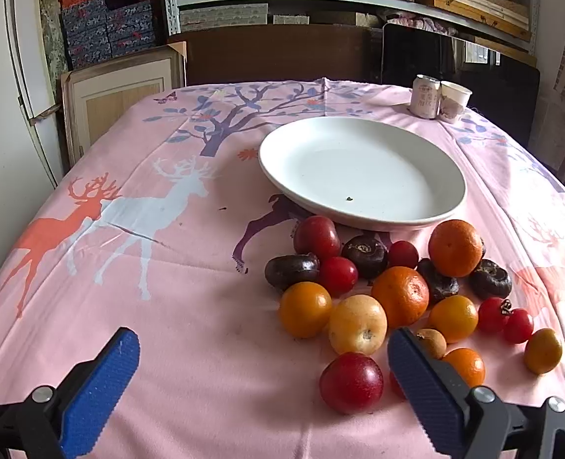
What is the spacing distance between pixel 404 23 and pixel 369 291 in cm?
144.8

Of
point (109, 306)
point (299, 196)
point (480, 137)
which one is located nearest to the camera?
point (109, 306)

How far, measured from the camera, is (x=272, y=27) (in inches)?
44.06

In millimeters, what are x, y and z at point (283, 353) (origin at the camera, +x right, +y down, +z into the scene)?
(1, 86, 199)

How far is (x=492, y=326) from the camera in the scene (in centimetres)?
19.5

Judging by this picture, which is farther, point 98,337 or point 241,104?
point 241,104

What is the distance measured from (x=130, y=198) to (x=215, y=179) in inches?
4.29

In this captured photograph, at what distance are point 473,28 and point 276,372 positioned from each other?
1.747 metres

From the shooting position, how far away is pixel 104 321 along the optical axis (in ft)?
0.674

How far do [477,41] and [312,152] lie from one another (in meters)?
1.397

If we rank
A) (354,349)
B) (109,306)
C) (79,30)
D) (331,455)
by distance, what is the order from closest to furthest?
(331,455)
(354,349)
(109,306)
(79,30)

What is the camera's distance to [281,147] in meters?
0.390

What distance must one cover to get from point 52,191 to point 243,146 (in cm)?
132.9

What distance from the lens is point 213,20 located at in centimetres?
111.2

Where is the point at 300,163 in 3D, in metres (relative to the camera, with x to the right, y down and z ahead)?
(0.023, -0.086, 0.387)

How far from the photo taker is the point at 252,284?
0.249 m

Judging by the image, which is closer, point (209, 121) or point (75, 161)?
point (209, 121)

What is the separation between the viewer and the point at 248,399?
0.559ft

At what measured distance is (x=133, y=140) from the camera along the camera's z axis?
0.472m

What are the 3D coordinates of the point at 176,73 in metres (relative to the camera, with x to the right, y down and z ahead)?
(-0.453, -0.692, 1.150)

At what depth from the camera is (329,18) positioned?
1.177m

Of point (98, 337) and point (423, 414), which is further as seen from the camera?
point (98, 337)

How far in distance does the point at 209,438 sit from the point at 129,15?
5.353 feet
